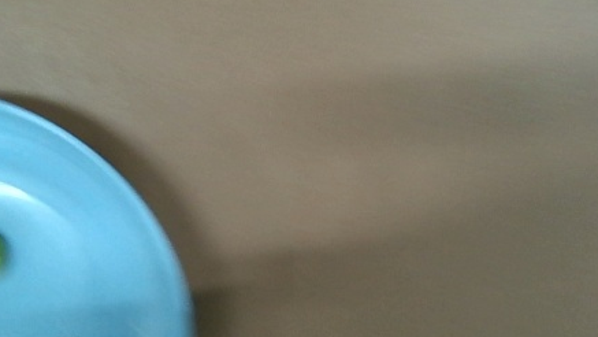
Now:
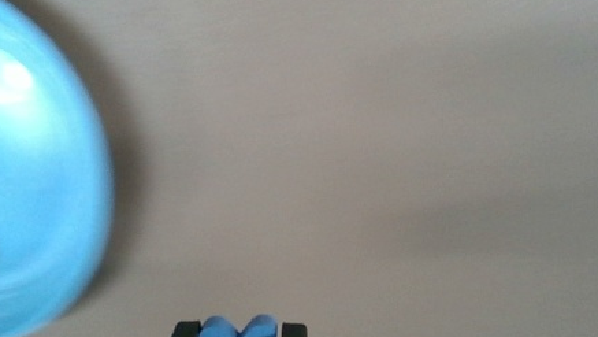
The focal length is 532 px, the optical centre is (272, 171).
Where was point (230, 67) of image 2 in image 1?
[327, 213]
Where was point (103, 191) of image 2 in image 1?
out of view
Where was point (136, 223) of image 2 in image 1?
out of view
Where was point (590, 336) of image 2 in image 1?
out of view
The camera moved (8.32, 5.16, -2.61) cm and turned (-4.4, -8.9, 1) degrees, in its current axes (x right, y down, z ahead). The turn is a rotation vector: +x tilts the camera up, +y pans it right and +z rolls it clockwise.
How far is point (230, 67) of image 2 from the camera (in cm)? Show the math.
Match in image 1: (327, 213)
Lens distortion: small
Without the rotation = (327, 213) rotated by (4.4, 8.9, -1) degrees = (413, 171)
Disparity in x = 413 − 230 = 183 px
Pixels from centre = 413 − 272 = 141 px
Depth = (focal length × move right − pixels from centre × move ahead) ÷ disparity = (532 × 8.32 − 141 × (-2.61)) ÷ 183 = (4426.24 − (-368.01)) ÷ 183 = 4794.25 ÷ 183 = 26.2 cm
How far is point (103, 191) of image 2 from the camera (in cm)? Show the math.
Match in image 1: out of view, so can't triangulate
Depth ≈ 25.8 cm
